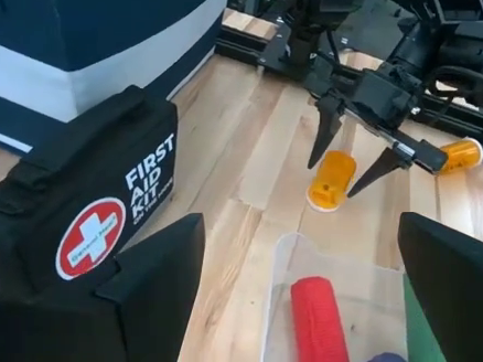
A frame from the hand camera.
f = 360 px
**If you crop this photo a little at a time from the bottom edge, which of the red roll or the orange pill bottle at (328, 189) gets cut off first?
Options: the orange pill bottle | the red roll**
the red roll

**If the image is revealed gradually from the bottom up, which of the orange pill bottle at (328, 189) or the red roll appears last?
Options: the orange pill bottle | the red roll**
the orange pill bottle

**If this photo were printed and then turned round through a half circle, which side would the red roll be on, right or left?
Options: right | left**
left

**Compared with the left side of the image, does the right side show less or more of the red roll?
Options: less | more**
more

